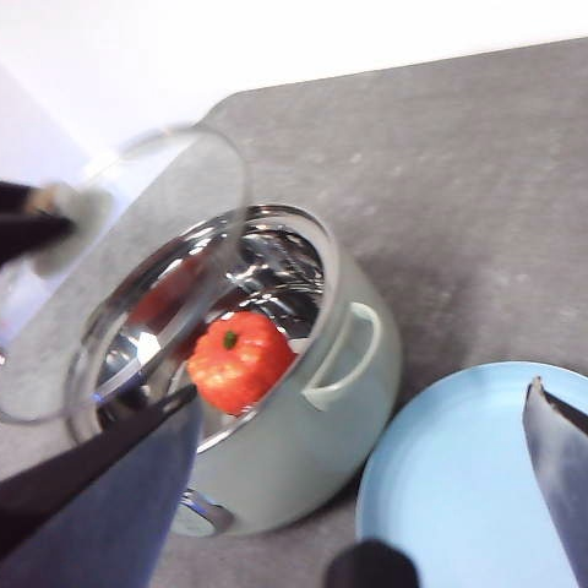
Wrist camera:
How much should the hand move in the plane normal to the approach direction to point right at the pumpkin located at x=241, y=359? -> 8.9 centimetres left and 12.0 centimetres down
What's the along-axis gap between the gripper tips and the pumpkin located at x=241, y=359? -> about 24.5 centimetres
